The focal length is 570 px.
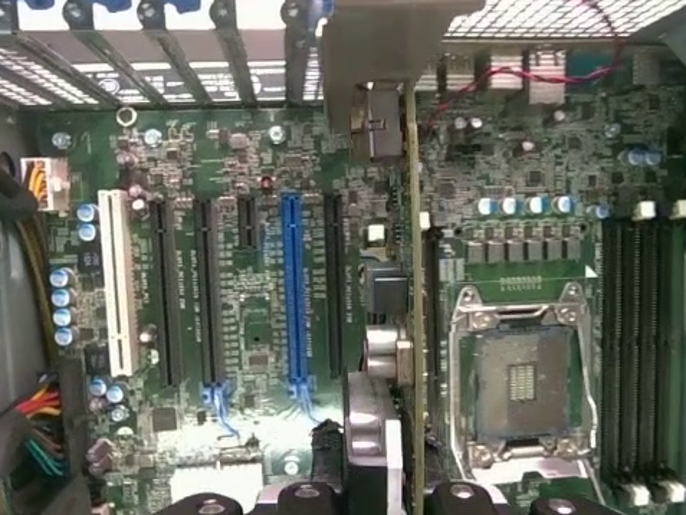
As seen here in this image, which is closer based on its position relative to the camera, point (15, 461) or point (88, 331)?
point (15, 461)

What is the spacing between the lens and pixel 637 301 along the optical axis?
11.58 inches

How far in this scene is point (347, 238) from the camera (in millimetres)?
278

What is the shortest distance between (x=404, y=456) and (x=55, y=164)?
20.9 cm

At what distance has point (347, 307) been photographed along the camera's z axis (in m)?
0.28

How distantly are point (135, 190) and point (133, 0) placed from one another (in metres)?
0.12

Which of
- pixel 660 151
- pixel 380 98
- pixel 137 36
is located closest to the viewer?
pixel 380 98

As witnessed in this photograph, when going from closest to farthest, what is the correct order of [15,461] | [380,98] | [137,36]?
[380,98] → [137,36] → [15,461]

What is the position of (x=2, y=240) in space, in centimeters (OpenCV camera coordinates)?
(-14.1, -0.7, 23.3)

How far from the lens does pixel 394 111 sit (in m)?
0.12

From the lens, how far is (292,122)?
274mm

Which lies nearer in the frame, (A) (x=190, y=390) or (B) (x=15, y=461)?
(B) (x=15, y=461)

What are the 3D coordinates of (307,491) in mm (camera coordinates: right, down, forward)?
(-7, 45, 107)

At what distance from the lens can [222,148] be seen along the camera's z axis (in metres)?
0.27

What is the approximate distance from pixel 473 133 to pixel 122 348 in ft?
0.65

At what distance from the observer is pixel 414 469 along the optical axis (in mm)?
113

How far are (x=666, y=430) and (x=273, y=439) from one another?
209mm

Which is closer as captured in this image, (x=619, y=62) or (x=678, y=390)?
(x=619, y=62)

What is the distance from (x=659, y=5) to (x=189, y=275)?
224 millimetres

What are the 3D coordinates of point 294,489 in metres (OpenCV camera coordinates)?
(-0.009, 0.045, 0.108)

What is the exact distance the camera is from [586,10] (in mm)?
211

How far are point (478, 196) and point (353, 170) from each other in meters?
0.06

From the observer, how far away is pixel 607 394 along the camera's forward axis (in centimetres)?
29.4
